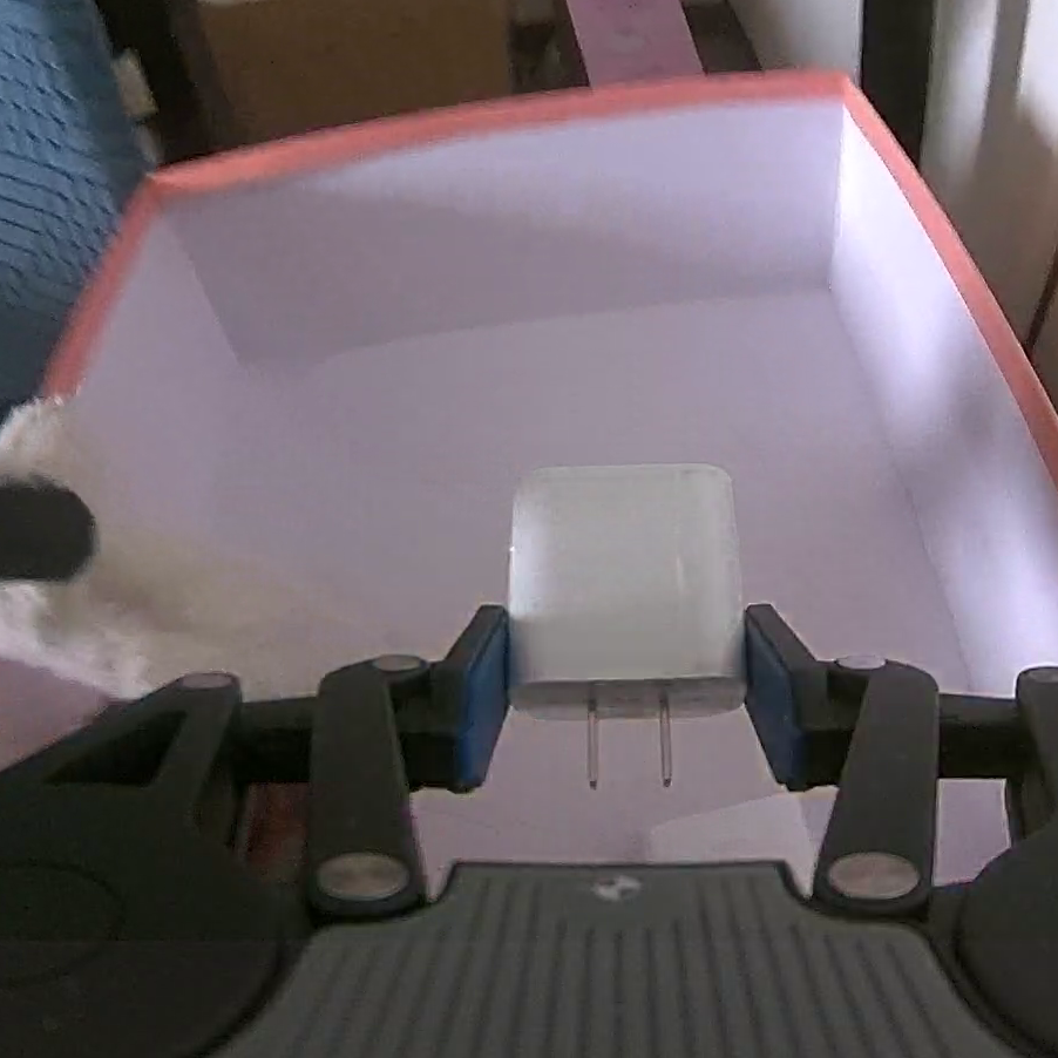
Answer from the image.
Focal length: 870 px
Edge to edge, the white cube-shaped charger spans 0.035 m.
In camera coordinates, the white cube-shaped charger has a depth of 0.133 m.
